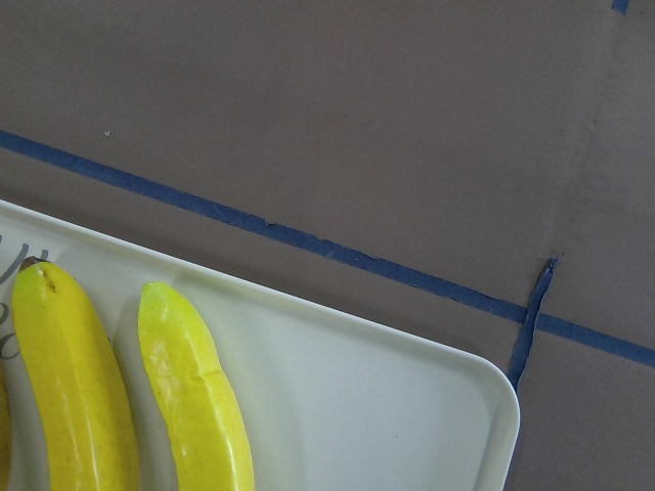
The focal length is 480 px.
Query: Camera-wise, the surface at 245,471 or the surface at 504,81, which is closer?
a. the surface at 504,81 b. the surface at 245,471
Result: b
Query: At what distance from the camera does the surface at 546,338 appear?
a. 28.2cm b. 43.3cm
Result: a
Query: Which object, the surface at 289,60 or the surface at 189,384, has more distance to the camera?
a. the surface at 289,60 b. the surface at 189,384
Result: a
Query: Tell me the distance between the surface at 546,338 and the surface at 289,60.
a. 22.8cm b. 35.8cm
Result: a
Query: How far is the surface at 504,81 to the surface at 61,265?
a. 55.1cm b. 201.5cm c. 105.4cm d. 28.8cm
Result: d
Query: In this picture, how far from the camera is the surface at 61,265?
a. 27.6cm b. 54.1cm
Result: a
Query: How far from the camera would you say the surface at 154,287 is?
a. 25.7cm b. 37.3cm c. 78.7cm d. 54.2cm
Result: a
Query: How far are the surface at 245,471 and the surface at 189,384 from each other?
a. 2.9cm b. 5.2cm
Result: b
